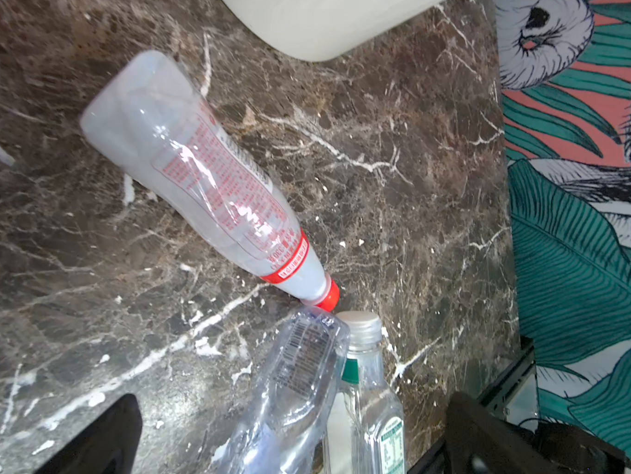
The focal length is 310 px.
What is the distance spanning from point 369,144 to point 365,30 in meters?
0.117

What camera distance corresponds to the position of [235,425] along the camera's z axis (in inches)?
8.79

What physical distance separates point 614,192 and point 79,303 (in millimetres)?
798

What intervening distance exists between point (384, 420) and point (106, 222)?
23.8 centimetres

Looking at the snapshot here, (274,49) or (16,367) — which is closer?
(16,367)

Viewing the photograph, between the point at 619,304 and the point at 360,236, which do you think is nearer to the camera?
the point at 360,236

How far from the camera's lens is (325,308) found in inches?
10.05

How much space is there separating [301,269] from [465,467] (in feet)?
0.467

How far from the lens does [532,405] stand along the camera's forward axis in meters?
0.676

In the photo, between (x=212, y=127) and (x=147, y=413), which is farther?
(x=147, y=413)

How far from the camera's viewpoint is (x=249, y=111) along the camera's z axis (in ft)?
0.787

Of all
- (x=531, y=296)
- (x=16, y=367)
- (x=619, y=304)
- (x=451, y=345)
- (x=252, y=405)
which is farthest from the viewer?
(x=531, y=296)

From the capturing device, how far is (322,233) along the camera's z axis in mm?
291

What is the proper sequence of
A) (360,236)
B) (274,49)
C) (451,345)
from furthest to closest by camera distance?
(451,345)
(360,236)
(274,49)

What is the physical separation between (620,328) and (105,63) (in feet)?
2.734

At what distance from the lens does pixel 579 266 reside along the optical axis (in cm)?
63.9

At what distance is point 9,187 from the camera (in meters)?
0.142

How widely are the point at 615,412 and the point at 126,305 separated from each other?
0.838 meters

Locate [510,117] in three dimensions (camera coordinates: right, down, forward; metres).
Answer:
(0.415, -0.240, 0.699)

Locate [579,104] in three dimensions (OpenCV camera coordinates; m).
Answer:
(0.492, -0.233, 0.620)

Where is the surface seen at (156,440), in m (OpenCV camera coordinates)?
(-0.099, 0.118, 0.186)

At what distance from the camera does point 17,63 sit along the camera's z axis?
145 mm

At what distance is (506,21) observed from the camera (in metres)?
0.689
